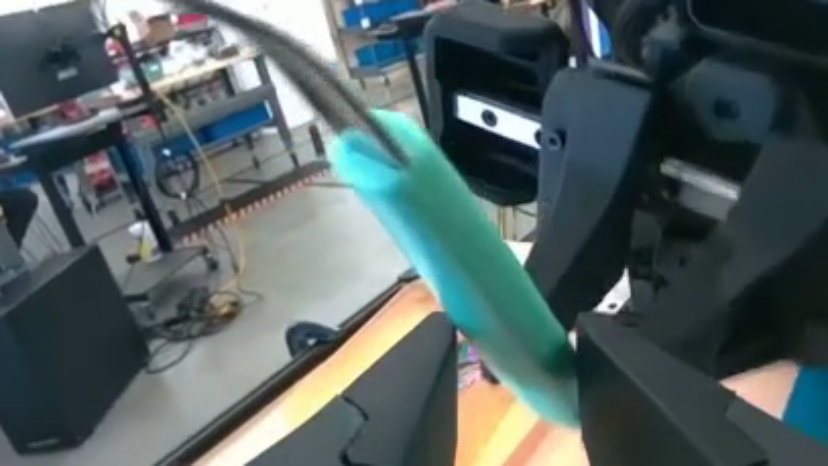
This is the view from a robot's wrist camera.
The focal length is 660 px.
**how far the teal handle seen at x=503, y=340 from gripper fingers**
It's 0.4 centimeters.

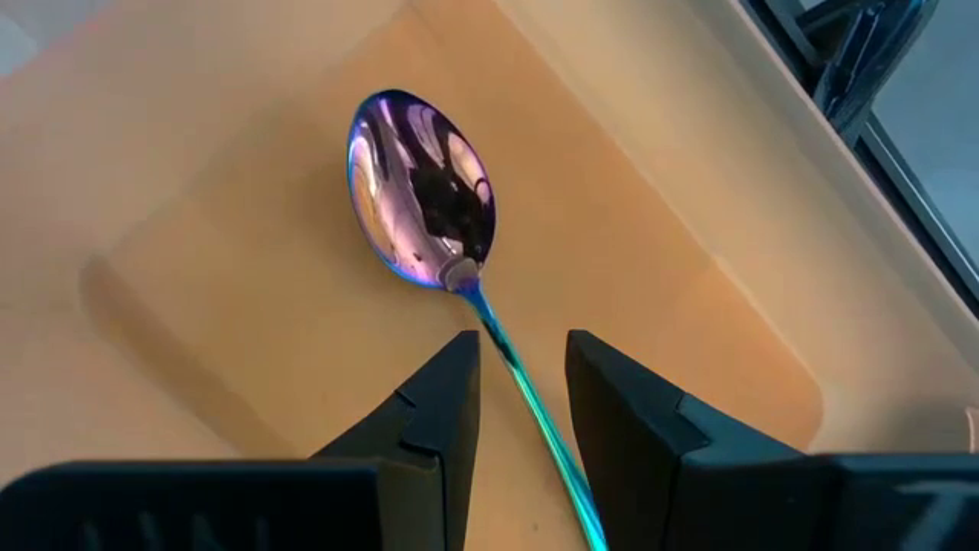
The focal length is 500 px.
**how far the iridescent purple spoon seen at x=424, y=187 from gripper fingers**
It's 6.1 centimeters.

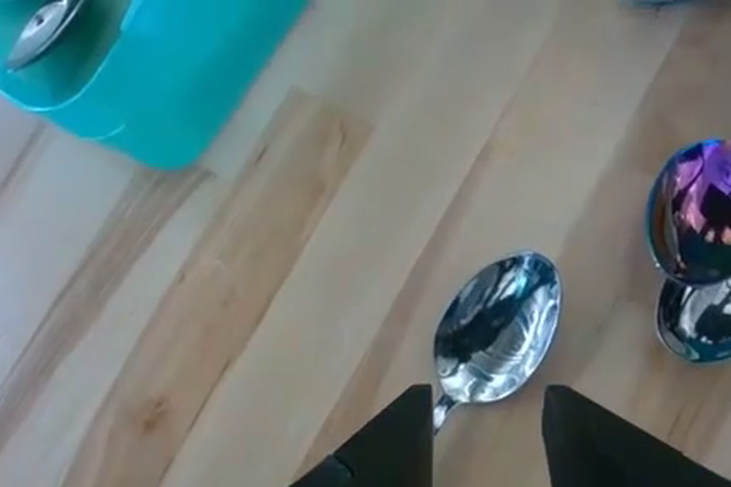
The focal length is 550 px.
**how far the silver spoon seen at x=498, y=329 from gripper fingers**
It's 8.9 centimeters.

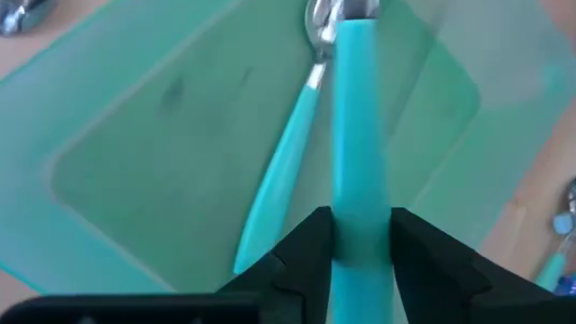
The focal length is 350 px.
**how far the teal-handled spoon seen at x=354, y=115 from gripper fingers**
It's 3.3 centimeters.

